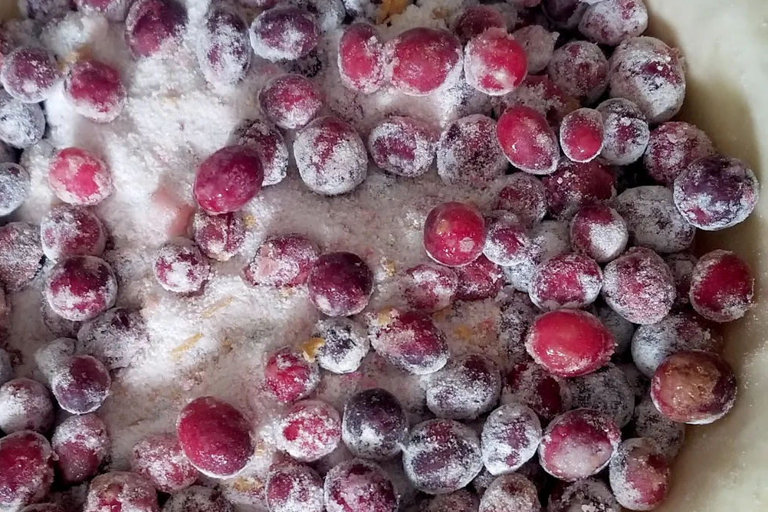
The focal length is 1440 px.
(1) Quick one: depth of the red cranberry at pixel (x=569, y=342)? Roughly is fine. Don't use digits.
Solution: Three hundred twenty-three millimetres
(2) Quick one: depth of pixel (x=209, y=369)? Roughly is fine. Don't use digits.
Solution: Three hundred forty-six millimetres
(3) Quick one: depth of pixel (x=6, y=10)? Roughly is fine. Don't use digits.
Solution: Three hundred eighty-one millimetres
